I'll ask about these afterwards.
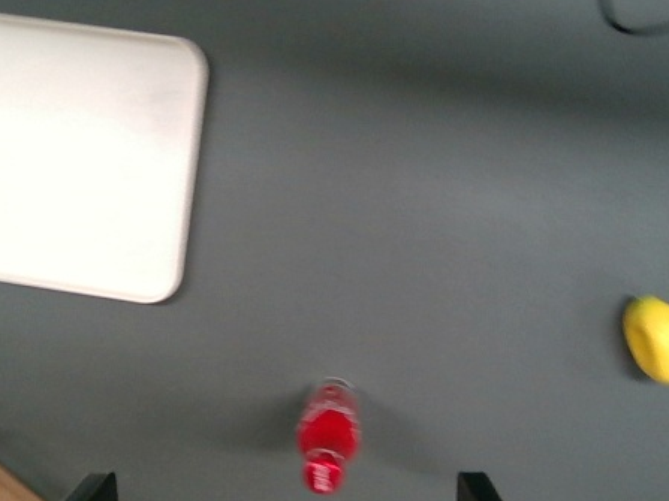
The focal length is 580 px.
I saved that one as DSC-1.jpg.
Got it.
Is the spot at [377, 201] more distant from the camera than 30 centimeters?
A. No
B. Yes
B.

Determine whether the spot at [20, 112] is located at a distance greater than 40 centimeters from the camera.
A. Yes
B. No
A.

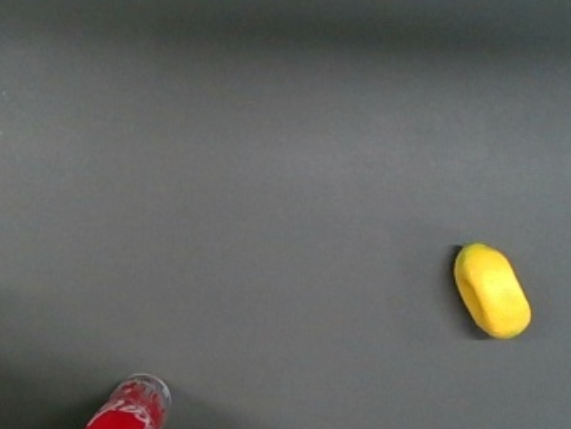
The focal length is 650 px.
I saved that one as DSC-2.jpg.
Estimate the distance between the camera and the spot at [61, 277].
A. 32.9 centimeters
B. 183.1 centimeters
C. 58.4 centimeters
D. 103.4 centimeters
C.

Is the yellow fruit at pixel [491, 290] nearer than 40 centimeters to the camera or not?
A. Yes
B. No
B.

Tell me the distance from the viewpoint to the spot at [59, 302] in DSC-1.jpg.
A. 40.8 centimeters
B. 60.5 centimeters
B.

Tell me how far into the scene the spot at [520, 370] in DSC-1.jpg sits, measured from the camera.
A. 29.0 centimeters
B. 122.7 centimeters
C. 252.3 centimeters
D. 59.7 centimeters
D.

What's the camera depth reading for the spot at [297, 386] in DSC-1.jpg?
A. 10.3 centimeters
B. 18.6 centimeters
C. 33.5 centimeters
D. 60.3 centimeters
D.

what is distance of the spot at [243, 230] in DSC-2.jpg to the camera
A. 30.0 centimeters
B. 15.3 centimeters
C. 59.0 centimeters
C.

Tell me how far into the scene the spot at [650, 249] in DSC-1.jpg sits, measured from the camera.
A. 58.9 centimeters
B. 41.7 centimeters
A.

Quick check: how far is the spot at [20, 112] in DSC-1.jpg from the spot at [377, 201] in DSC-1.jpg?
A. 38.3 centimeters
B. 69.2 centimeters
A.

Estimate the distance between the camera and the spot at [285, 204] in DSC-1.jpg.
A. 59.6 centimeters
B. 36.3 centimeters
A.

